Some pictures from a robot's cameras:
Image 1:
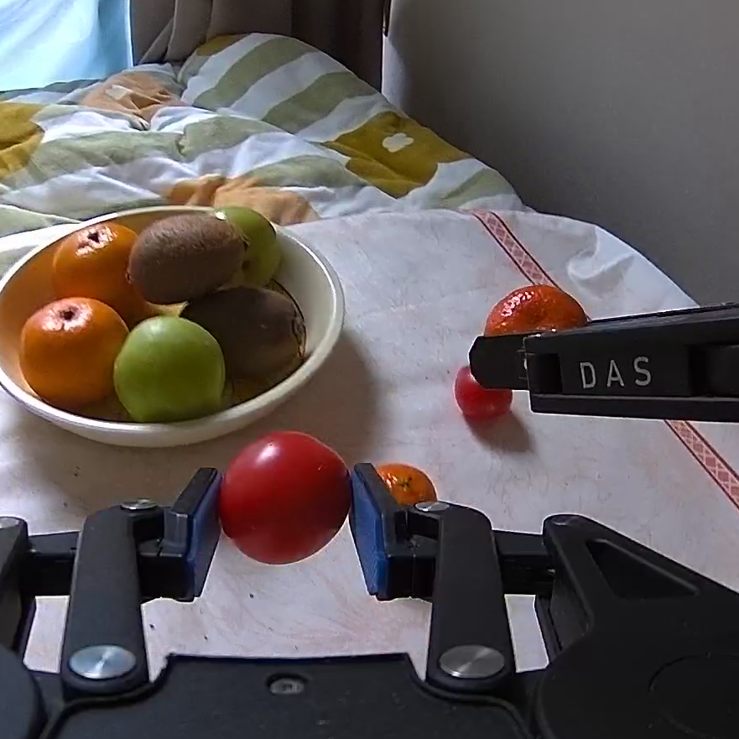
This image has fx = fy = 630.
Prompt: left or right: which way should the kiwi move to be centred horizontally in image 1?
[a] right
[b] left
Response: a

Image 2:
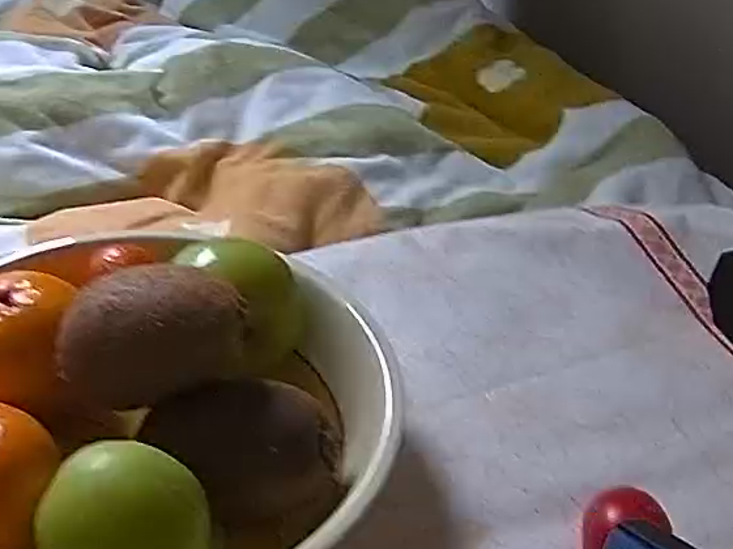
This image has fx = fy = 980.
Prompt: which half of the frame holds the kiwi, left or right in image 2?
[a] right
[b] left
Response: b

